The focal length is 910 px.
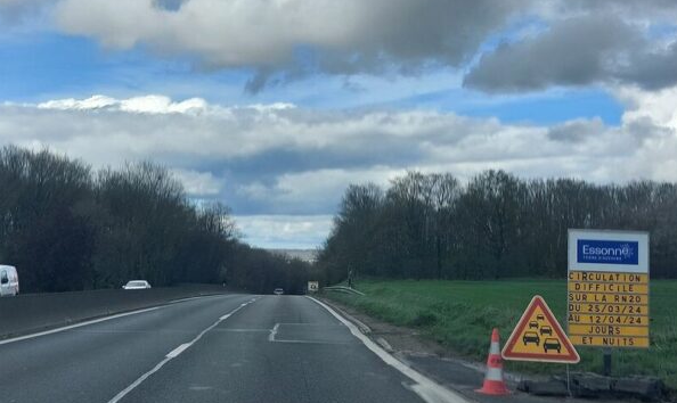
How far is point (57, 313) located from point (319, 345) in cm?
1160

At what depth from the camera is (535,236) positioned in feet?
248

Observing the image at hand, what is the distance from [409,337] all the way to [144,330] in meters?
7.68

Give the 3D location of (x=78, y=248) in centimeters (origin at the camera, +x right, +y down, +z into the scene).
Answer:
(-1959, 356, 6857)

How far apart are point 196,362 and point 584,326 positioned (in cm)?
721

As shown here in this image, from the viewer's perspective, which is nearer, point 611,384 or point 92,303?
point 611,384

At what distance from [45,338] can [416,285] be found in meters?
52.4

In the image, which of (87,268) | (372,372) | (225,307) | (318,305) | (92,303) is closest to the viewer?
(372,372)

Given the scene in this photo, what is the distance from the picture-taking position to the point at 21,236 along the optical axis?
68356 millimetres

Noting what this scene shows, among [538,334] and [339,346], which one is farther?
[339,346]

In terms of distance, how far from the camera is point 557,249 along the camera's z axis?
207 feet

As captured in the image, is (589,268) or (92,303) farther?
(92,303)

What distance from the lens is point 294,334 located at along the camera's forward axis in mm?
25622

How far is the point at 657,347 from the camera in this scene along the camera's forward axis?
16.8 metres

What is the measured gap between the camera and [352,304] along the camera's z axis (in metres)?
51.3

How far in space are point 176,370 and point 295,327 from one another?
13.5 meters

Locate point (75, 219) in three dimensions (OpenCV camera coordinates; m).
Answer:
(-20.09, 1.35, 69.69)

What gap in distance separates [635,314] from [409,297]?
113 ft

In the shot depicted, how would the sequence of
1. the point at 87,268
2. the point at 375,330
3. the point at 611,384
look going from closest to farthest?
the point at 611,384
the point at 375,330
the point at 87,268

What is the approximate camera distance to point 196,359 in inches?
696

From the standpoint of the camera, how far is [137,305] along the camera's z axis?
45.9 metres

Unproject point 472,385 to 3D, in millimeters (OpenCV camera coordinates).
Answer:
(2095, 2880, 14298)

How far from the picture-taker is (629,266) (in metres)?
14.0
